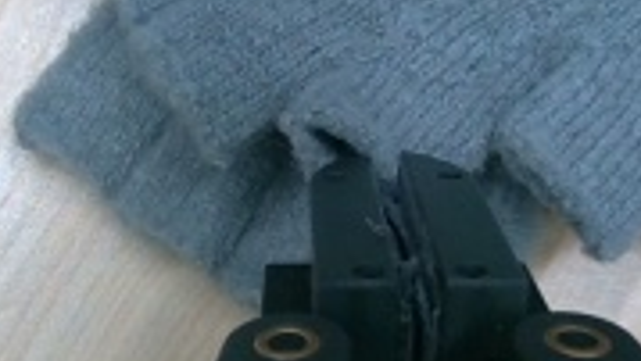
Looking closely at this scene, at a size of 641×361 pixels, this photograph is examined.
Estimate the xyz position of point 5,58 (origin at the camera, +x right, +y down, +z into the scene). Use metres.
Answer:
(-0.057, -0.022, 0.143)

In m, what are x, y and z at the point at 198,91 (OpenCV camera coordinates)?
(-0.018, -0.013, 0.115)

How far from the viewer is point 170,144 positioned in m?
0.125

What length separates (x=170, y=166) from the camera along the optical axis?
0.125 m

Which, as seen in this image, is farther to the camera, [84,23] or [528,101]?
[84,23]

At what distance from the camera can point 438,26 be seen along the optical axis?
0.136 metres

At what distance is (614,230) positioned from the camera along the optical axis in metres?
0.112

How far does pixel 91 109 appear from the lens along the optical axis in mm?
137

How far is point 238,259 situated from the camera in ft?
0.407

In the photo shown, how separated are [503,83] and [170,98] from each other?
52 millimetres

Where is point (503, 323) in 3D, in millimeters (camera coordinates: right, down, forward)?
(20, 15, 82)

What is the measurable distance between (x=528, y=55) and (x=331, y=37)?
33mm

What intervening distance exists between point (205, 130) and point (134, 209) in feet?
0.095

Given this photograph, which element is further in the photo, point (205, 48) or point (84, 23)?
point (84, 23)

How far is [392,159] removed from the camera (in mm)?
114

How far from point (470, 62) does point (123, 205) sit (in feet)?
0.207

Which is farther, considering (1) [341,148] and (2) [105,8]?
(2) [105,8]

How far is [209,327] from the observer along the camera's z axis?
13.4cm

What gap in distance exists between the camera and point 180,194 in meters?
0.125

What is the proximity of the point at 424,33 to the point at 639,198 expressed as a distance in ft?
0.145

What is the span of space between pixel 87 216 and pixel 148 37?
0.036 metres
